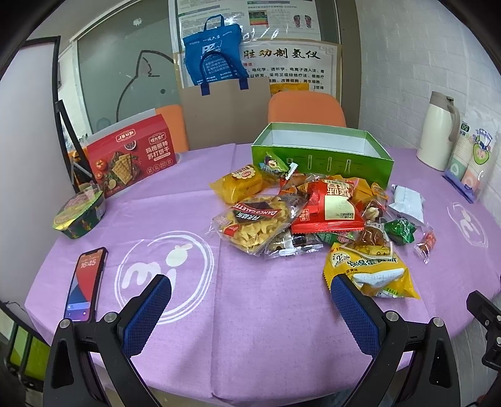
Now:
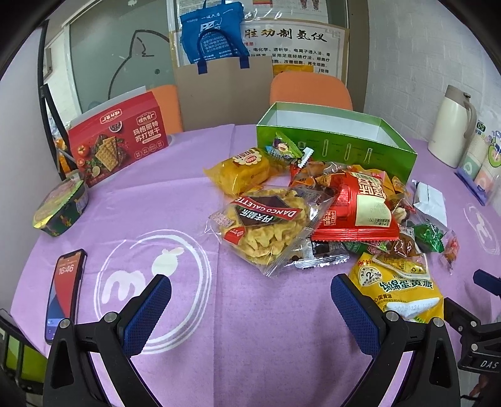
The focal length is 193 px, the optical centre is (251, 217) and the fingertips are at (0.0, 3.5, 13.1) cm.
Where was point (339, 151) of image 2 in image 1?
[322, 164]
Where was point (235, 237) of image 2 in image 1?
[232, 232]
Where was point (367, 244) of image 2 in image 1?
[336, 235]
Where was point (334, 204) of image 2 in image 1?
[307, 204]
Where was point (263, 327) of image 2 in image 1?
[253, 301]
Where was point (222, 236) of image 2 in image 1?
[222, 232]
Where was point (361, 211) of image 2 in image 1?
[329, 208]
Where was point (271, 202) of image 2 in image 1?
[260, 206]
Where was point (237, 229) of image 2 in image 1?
[233, 226]
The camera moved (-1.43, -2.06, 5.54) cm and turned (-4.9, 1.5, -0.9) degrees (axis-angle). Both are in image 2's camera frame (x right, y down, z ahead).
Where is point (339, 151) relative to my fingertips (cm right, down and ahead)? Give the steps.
Match in image 1: (322, 164)
Lens distortion: too large to triangulate
Estimated depth ≈ 26.2 cm
Right of the camera ≈ 13.5 cm
Down from the camera ≈ -10.2 cm
From the fingertips = (right, down, depth) − fingertips = (13.5, -10.2, 26.2) − (0.0, 3.5, 13.1) = (13.5, -13.7, 13.1) cm
Is that point where the fingertips would close? no
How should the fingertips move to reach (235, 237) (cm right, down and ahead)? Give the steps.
Match in image 1: (232, 232)
Lens distortion: small
With the camera's turn undone = (232, 232) rotated by (4.9, -1.5, 0.9) degrees = (227, 215)
Disparity in y = 215 − 237 = -22 px
Pixels from centre = 215 − 217 = -2 px
Depth = (focal length × move down − pixels from centre × move ahead) / disparity = (193 × (-2.06) − (-2) × 5.54) / (-22) = (-397.58 − (-11.08)) / (-22) = -386.5 / (-22) = 17.6 cm
Right of the camera = (x − centre x) × depth / focal length = (235 − 251) × 17.6 / 193 = -1.5 cm
Down from the camera = (y − centre y) × depth / focal length = (237 − 217) × 17.6 / 193 = 1.8 cm
From the fingertips = (right, down, depth) − fingertips = (-1.5, 1.8, 17.6) − (0.0, 3.5, 13.1) = (-1.5, -1.7, 4.5) cm
Is that point where the fingertips would close? no
